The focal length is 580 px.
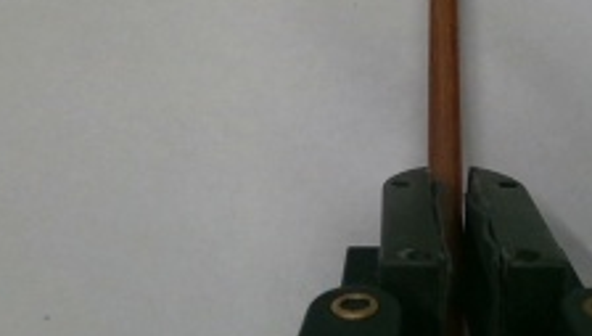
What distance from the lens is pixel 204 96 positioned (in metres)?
0.133

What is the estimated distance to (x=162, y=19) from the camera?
5.58 inches

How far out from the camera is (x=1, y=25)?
0.495 ft

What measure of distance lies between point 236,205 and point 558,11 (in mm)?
82

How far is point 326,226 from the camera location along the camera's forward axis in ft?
0.382

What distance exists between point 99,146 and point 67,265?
0.086 ft

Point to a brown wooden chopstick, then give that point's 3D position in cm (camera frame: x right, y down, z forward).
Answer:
(442, 14), at (3.3, -3.4, 12.5)

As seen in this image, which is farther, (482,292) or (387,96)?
(387,96)

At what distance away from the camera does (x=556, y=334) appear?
0.210 ft

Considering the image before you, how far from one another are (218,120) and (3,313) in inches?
2.26

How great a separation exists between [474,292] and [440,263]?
0.013 metres

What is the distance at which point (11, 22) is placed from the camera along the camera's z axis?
150 millimetres

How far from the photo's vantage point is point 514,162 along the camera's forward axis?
0.112m

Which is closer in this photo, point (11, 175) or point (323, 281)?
point (323, 281)

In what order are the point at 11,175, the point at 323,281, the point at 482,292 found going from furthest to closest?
the point at 11,175 → the point at 323,281 → the point at 482,292

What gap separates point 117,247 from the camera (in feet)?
0.409

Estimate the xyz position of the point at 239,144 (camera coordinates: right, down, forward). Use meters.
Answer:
(-0.011, -0.005, 0.127)

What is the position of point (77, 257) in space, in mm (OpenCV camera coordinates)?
(-44, 18, 126)
